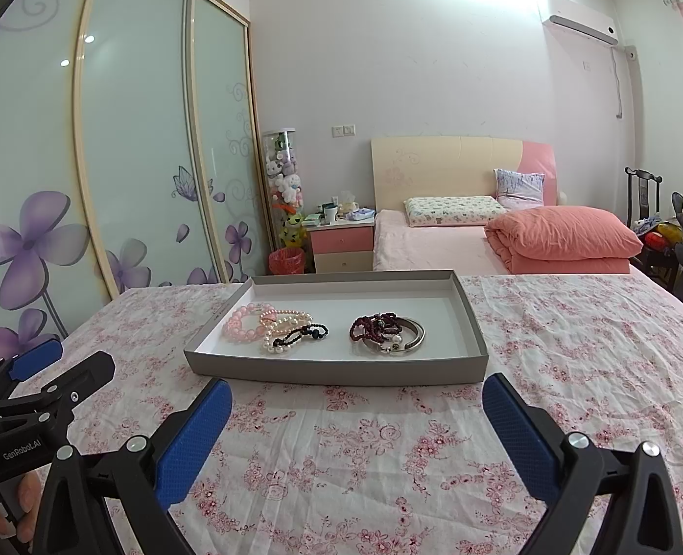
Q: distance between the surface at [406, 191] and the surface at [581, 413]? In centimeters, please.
The distance is about 215.2 cm.
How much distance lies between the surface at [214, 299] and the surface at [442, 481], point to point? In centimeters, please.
About 47.5 cm, straight-line.
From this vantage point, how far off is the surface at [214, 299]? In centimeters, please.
Maybe 52.1 cm.
